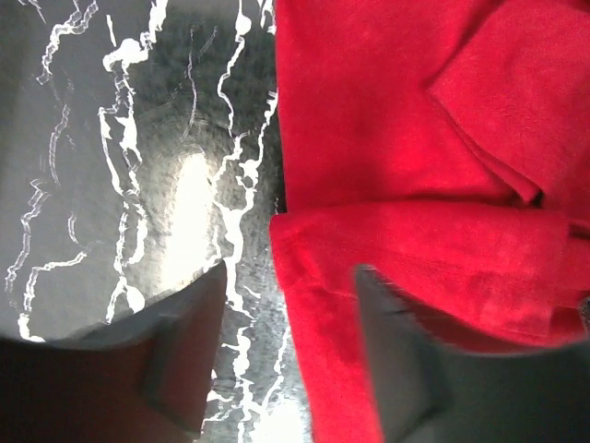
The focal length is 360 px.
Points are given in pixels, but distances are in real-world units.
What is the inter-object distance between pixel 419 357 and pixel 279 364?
17.0cm

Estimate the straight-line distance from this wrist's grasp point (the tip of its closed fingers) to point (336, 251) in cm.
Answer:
3.5

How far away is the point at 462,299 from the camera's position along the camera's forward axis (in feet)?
0.574

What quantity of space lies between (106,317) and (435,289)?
0.191 meters

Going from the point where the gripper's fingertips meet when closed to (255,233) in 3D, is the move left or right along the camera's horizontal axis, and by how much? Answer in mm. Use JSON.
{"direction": "left", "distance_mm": 21}

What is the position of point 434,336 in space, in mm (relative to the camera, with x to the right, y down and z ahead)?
(29, 23, 75)

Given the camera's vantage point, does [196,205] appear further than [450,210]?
Yes

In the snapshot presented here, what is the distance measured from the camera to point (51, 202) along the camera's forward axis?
197mm

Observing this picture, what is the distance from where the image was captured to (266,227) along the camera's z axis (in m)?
0.201

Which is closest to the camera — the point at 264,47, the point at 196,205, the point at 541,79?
the point at 541,79

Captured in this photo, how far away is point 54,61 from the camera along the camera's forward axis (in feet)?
0.577

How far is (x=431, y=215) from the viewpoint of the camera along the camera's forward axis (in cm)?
17.0

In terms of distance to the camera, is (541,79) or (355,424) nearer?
(541,79)

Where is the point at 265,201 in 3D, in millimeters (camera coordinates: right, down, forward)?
(-17, -13, 197)

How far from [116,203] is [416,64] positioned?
0.554 feet

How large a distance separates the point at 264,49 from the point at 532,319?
0.183 meters

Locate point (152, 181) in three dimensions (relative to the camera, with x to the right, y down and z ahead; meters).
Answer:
(-0.078, -0.023, 0.193)

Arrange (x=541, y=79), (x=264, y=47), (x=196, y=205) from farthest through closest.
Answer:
1. (x=196, y=205)
2. (x=264, y=47)
3. (x=541, y=79)

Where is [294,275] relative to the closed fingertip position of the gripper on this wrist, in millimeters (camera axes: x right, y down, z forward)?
(1, 7, 38)

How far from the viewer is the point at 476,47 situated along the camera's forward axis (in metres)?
0.151

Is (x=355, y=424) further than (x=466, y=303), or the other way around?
(x=355, y=424)

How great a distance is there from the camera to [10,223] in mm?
201

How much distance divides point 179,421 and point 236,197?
12.7 centimetres

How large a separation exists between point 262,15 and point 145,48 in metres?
0.059

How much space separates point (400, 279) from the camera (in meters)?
0.178

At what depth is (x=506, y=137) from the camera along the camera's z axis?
0.161m

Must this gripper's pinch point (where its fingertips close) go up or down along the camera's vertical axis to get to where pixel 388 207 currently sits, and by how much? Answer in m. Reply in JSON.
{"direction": "up", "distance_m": 0.028}
